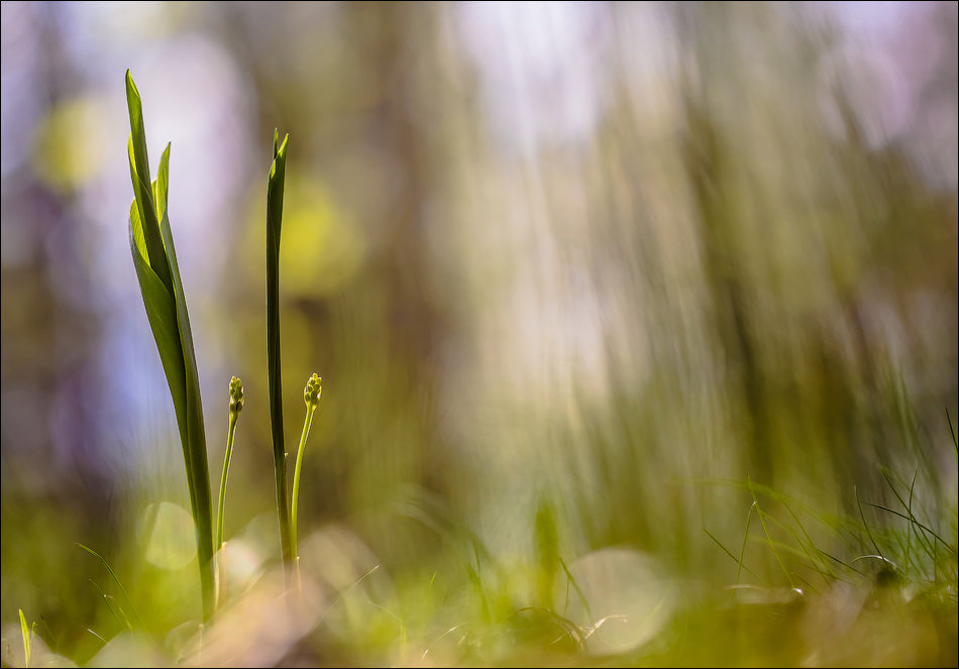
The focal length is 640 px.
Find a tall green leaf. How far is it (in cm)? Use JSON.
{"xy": [171, 325], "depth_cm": 17.9}
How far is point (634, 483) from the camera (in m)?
0.249
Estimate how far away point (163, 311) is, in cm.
17.8
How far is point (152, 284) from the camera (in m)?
0.176
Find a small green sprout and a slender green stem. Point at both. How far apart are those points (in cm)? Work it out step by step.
Small green sprout: at (225, 473), depth: about 17.4 cm
Slender green stem: at (276, 334), depth: about 17.9 cm
Offset in the image plane: about 4.0 cm
Depth offset = 17.9 - 17.4 = 0.5 cm
Distance = sqrt(offset in the image plane^2 + depth offset^2) = sqrt(4.0^2 + 0.5^2) = 4.0 cm
